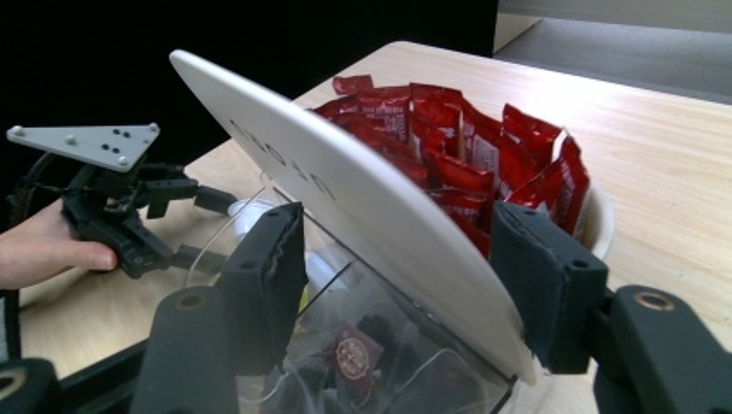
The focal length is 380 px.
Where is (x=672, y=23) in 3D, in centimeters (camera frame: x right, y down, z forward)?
(124.3, -74.7, 150.3)

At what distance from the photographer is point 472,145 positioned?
0.163 m

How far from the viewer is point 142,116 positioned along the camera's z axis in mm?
734

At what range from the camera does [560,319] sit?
72 mm

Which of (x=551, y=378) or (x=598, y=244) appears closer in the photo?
(x=598, y=244)

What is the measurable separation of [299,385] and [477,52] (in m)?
1.330

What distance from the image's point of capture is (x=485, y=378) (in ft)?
0.429

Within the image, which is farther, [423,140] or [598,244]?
[423,140]

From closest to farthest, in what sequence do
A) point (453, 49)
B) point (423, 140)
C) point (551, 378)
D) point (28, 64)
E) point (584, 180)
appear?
point (584, 180)
point (423, 140)
point (551, 378)
point (28, 64)
point (453, 49)

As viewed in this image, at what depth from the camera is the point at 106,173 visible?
28.4 cm

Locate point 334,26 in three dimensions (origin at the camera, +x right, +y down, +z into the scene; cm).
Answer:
(-7.3, -43.9, 90.2)

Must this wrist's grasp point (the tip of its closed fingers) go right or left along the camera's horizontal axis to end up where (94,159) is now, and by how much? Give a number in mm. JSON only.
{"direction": "left", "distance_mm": 201}

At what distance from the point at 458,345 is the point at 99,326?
335 mm

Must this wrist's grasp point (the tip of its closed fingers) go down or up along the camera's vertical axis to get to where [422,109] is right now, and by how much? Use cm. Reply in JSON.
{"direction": "up", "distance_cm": 5.5}

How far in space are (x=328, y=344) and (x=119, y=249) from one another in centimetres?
22.0

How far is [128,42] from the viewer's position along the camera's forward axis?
0.673 m

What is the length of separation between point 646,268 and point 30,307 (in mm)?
536

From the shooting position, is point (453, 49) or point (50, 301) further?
point (453, 49)

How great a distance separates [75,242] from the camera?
0.300 m

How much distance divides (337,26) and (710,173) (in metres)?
0.814

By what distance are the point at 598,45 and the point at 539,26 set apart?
1.107 feet

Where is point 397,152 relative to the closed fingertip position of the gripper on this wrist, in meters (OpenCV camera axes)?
(0.005, -0.031, 0.043)

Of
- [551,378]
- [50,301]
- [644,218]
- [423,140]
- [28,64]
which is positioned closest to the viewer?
[423,140]

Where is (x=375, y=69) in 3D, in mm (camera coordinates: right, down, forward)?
(16, -204, 552)

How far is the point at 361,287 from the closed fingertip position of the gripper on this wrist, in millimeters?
59

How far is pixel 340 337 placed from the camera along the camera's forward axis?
15.3 centimetres

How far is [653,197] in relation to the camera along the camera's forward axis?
290 millimetres
